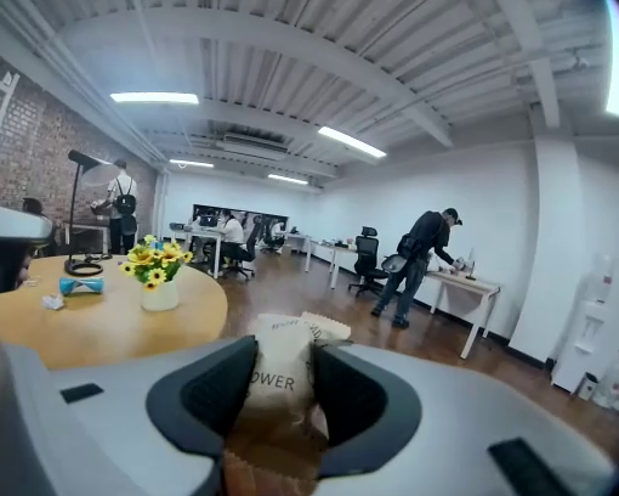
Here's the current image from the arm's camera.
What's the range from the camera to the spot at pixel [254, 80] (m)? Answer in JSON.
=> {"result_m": 1.97}
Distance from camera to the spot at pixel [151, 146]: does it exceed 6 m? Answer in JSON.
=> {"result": false}
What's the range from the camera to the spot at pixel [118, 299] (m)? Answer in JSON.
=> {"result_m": 0.34}
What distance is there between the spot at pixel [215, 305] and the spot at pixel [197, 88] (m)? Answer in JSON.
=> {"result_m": 3.33}
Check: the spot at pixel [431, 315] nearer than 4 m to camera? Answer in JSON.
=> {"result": true}
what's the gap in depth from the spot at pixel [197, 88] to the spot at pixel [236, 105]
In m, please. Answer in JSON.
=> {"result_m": 0.53}
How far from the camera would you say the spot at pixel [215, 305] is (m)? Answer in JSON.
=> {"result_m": 0.48}
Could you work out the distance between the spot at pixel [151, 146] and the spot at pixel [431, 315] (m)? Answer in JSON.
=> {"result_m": 6.65}
